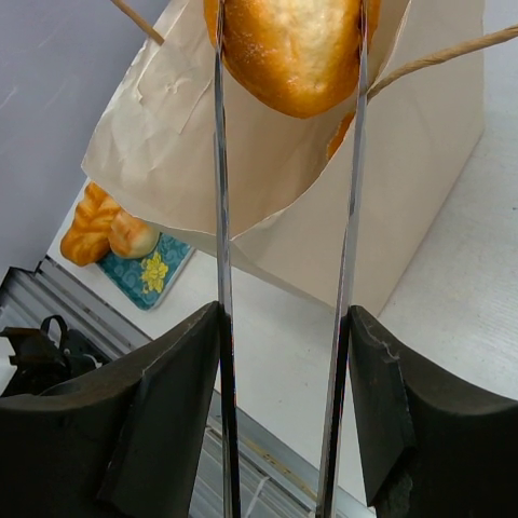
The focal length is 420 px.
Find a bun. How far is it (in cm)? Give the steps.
Position in the image: (291, 51)
Edges: (225, 59), (358, 59)
Span in the image = 358 - 225 = 133 px
Real span: about 5.4 cm
Depth = focal length * real span / span in the image = 420 * 5.4 / 133 = 17.1 cm
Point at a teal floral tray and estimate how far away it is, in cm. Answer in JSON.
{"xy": [145, 280], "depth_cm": 63.5}
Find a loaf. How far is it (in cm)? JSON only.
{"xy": [84, 243], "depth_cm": 64.9}
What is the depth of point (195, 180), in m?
0.297
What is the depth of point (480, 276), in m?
0.434
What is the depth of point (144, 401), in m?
0.075
